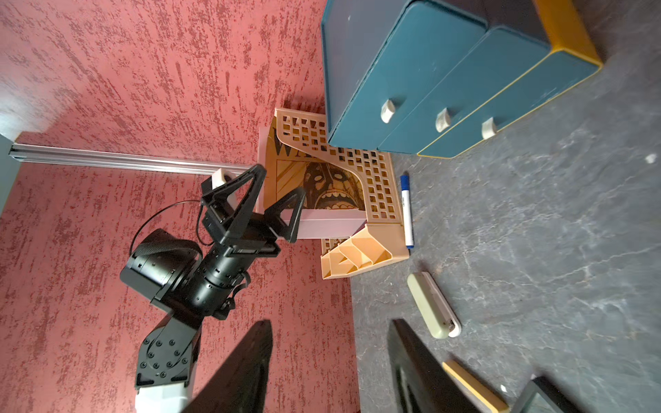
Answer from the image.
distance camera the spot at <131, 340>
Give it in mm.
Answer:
about 602 mm
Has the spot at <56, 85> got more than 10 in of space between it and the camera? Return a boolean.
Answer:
true
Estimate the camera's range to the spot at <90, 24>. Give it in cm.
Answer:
about 36.1 cm
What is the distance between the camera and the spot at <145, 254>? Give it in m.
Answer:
about 0.292 m
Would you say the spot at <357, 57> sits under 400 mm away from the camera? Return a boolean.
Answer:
true
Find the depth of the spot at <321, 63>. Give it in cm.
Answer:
about 46.2 cm
